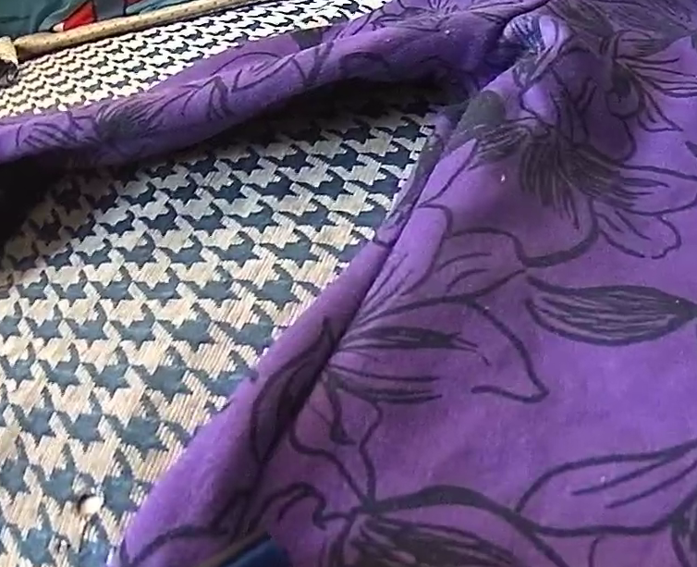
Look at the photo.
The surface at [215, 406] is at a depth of 210 mm.
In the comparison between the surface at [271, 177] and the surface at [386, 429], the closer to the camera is the surface at [386, 429].
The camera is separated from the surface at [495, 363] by 187 mm.
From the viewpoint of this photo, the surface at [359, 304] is 208 mm away.
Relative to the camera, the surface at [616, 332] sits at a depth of 188 mm.
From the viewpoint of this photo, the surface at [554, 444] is 165 mm away.
